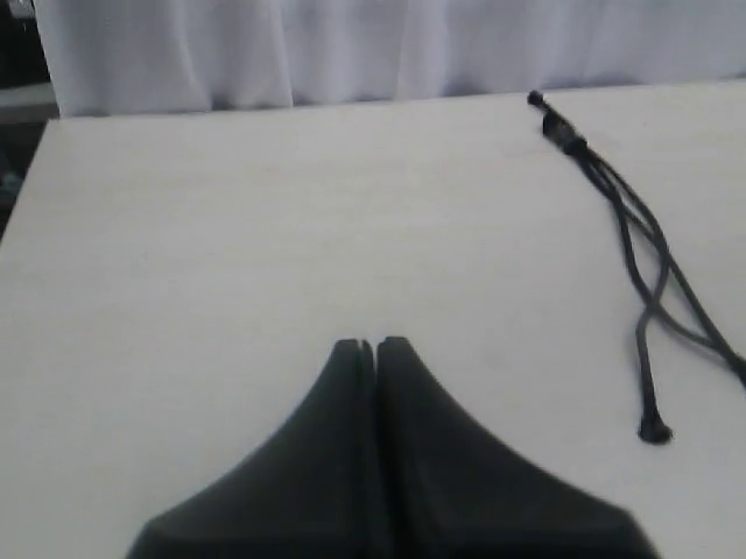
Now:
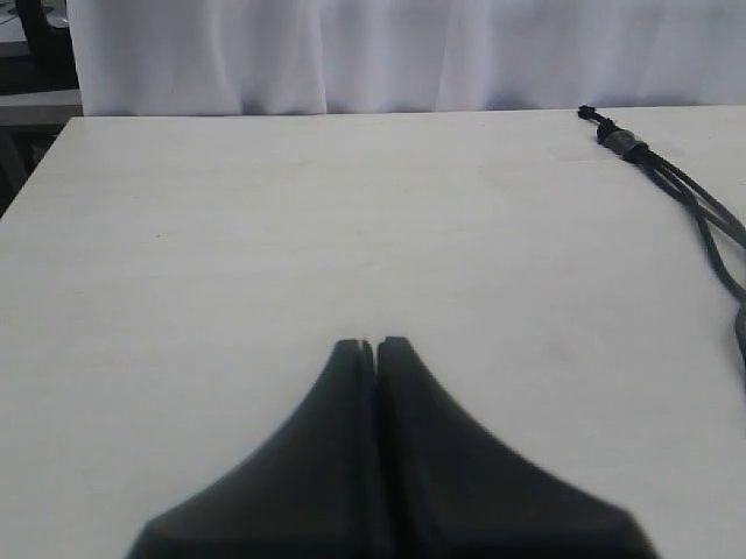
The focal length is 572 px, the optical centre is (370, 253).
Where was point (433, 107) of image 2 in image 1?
[393, 96]
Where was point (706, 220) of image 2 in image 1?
[627, 218]
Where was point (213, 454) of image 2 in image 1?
[214, 461]
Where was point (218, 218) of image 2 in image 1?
[199, 230]
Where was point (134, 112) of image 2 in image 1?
[107, 112]
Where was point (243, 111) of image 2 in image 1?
[212, 106]
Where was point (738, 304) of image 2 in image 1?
[644, 306]
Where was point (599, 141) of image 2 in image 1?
[544, 131]
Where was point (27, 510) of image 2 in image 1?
[71, 515]
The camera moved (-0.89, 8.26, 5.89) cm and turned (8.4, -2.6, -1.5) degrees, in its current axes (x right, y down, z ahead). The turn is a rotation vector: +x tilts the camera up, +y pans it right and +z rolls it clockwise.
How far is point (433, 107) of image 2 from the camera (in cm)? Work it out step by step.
Match in image 1: (393, 96)
Lens distortion: small
With the camera's turn undone = (393, 96) rotated by (-8.4, 2.6, 1.5) degrees = (421, 184)
Parallax in y = 184 - 107 = 77 px
Pixels from centre = 184 - 253 = -69 px
Depth = (focal length · move down - pixels from centre · move ahead) / parallax = (572 · 8.26 - (-69) · 5.89) / 77 = (4724.72 - (-406.41)) / 77 = 5131.13 / 77 = 66.6 cm
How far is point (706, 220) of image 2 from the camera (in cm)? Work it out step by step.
Match in image 1: (627, 218)
Lens distortion: small
With the camera's turn undone = (627, 218) rotated by (-8.4, 2.6, 1.5) degrees = (659, 309)
Parallax in y = 309 - 220 = 89 px
Pixels from centre = 309 - 253 = 56 px
Depth = (focal length · move down - pixels from centre · move ahead) / parallax = (572 · 8.26 - 56 · 5.89) / 89 = (4724.72 - 329.84) / 89 = 4394.88 / 89 = 49.4 cm
